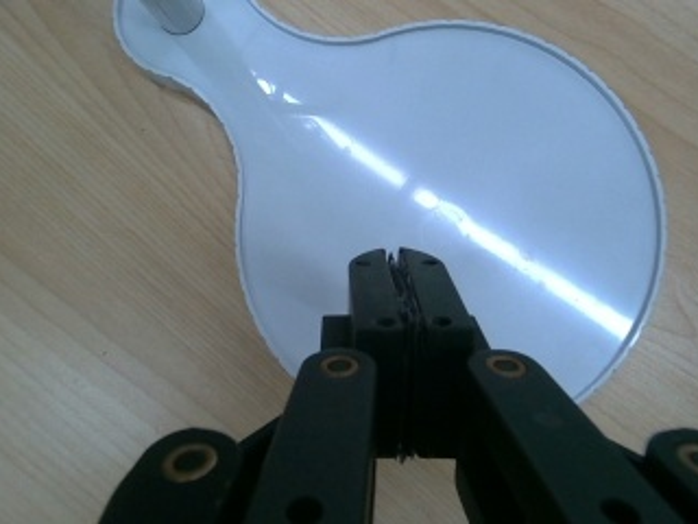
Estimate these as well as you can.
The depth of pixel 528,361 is 2.9 in.
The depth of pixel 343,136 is 7.7 in.
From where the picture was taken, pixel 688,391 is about 7.5 in away.
